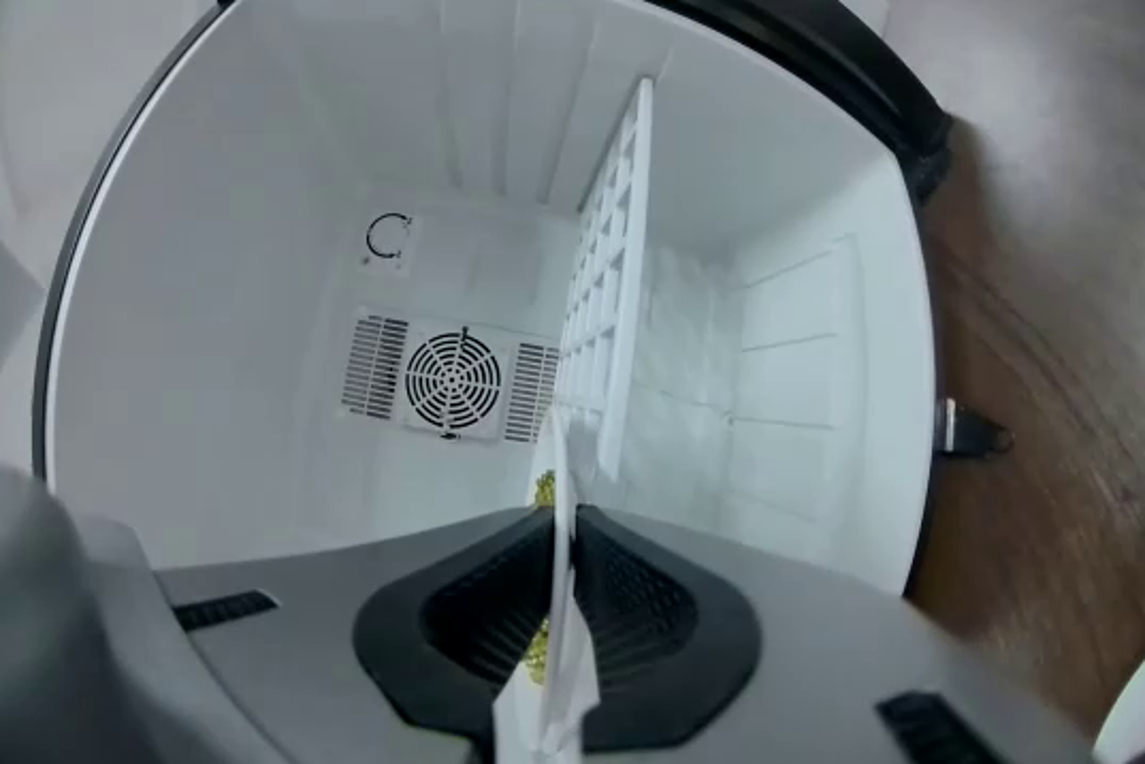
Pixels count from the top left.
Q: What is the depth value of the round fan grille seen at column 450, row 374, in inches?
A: 10.4
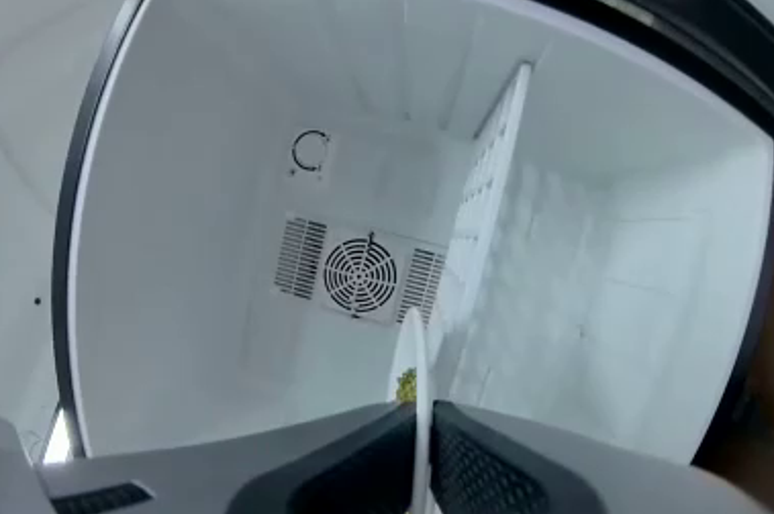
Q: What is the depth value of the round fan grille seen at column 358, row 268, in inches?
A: 13.0
